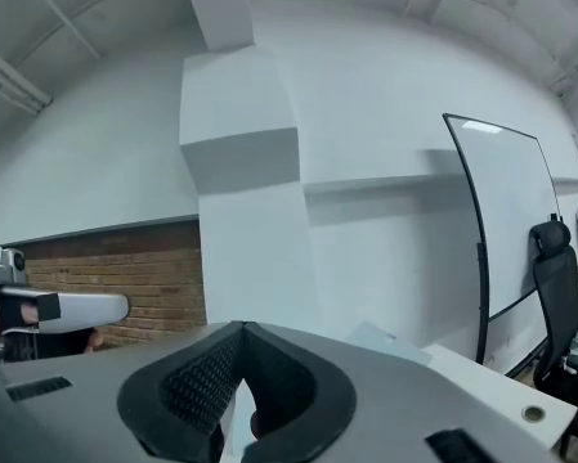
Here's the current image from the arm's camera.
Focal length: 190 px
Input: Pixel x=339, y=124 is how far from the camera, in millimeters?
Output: 833 millimeters or so.
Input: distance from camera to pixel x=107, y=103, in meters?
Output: Maybe 0.784 meters.
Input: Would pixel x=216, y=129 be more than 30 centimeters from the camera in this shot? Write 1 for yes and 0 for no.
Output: 1
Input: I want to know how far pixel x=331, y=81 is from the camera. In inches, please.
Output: Roughly 34.4 inches.
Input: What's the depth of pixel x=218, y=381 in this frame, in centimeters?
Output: Somewhere near 7.6 centimeters.
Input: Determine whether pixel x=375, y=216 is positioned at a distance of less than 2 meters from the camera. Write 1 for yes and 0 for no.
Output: 1
